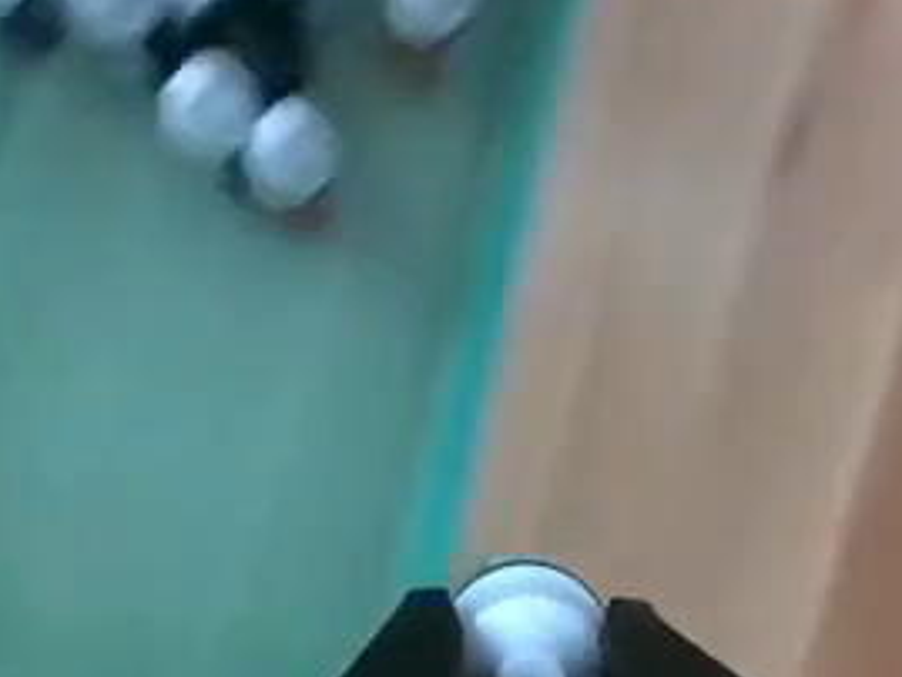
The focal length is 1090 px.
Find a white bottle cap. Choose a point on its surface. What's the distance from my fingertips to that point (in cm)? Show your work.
Where the fingertips would meet: pixel (558, 658), depth: about 11.0 cm
White bottle cap: pixel (206, 95), depth: about 22.1 cm
Ahead = object depth - fingertip depth = 22.1 - 11.0 = 11.1 cm
Right of the fingertips: about -6.1 cm
Down from the fingertips: about -9.5 cm
Total distance = sqrt(ahead^2 + right^2 + down^2) = sqrt(11.1^2 + (-6.1)^2 + (-9.5)^2) = 15.8 cm
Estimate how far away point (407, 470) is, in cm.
26.0
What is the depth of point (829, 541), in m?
0.264
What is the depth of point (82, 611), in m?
0.254
